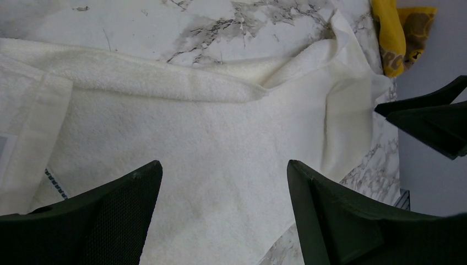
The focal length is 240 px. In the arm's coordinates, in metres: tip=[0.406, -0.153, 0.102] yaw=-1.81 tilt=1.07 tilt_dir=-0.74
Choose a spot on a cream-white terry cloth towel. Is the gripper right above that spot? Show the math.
Cream-white terry cloth towel: pixel (224, 120)
Where the gripper would land: (162, 156)
Gap right in the image ≈ 0.071 m
Gap up in the image ≈ 0.036 m
Image right, in the arm's axes = (cos(yaw), sin(yaw)) = (cos(-1.81), sin(-1.81)) = (-0.237, -0.972)
Image up, in the arm's axes = (-sin(yaw), cos(yaw)) = (0.972, -0.237)
Move = gap right × image right + gap up × image up = 0.071 × (-0.237, -0.972) + 0.036 × (0.972, -0.237) = (0.018, -0.078) m
New position = tip + move = (0.406, -0.153) + (0.018, -0.078) = (0.424, -0.231) m
Distance to move = √(0.018² + (-0.078)²) = 0.080 m
Lined up (within 0.02 m)? 0.080 ≥ 0.02, so no
